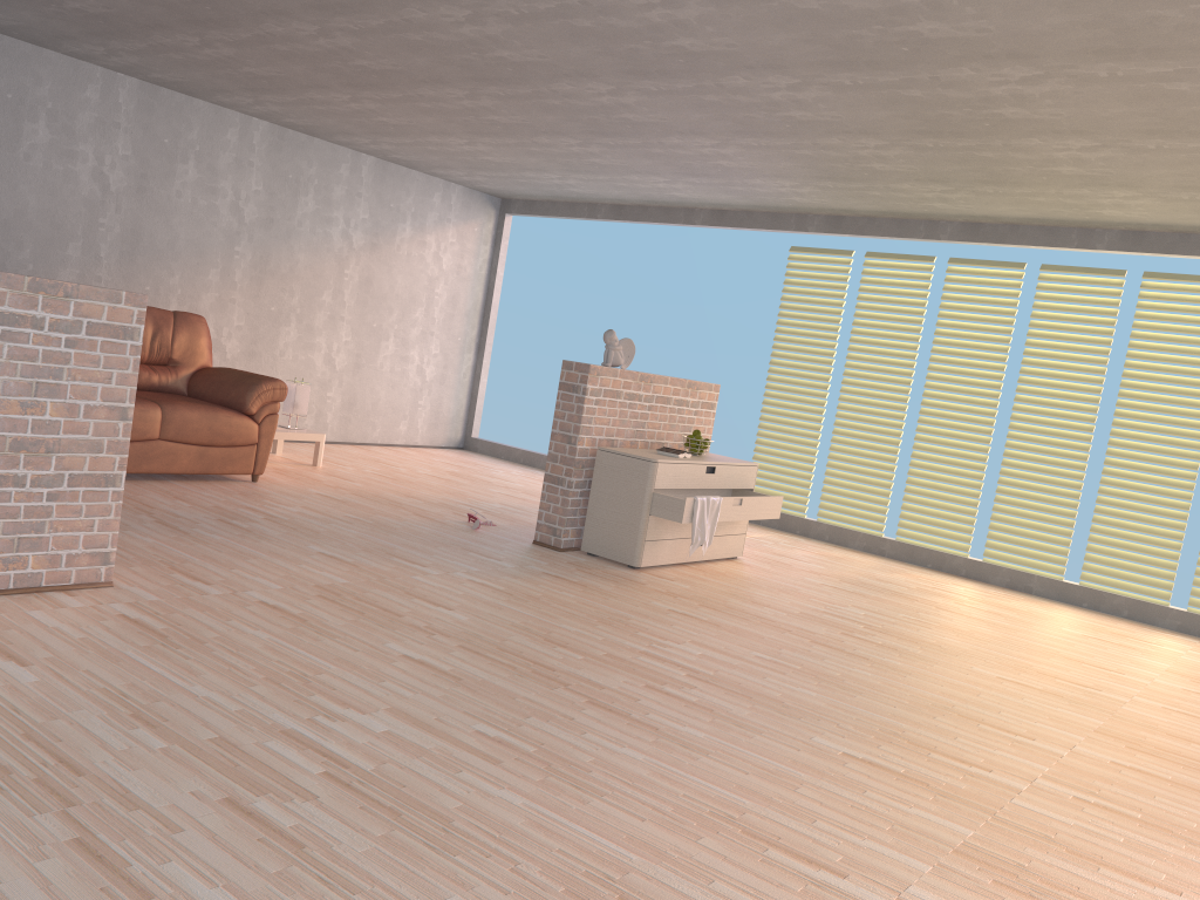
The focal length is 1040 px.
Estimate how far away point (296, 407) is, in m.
7.480
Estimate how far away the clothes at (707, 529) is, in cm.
568.4
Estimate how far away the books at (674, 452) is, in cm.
602.4
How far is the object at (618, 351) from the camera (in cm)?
602.5
